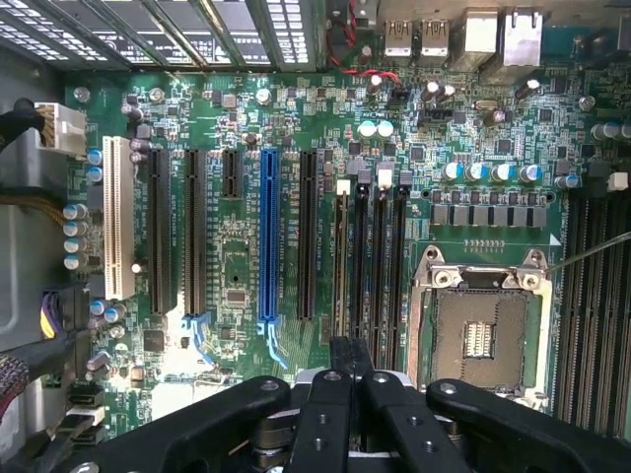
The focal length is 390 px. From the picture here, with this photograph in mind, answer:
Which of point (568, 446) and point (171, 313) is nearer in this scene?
point (568, 446)

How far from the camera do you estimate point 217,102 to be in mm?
207

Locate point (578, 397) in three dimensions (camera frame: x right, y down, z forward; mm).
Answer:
(146, 87, 213)

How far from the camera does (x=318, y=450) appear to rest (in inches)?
2.94

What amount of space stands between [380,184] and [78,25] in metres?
0.148

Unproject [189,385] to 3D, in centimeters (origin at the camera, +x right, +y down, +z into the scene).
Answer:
(-7.0, 8.2, 21.8)

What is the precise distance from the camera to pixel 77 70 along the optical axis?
0.207 m

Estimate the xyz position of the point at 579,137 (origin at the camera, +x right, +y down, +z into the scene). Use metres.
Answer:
(0.140, -0.055, 0.203)

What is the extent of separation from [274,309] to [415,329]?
0.255ft

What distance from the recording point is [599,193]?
0.641ft

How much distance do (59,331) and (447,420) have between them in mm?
168

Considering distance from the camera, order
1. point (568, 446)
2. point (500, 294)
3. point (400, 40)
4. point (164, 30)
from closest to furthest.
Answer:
point (568, 446)
point (164, 30)
point (400, 40)
point (500, 294)

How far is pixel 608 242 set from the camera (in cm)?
16.5

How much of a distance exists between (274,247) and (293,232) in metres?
0.014

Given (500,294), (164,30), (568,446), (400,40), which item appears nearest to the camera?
(568,446)

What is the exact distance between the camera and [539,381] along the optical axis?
0.701 ft

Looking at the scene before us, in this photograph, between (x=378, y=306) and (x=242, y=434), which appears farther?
(x=378, y=306)

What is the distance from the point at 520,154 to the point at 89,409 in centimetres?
27.5

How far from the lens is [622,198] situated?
0.659ft

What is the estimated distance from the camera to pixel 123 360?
8.68 inches

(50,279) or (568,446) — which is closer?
(568,446)

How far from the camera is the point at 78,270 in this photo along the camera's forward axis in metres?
0.215

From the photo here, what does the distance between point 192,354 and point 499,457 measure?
17.1cm
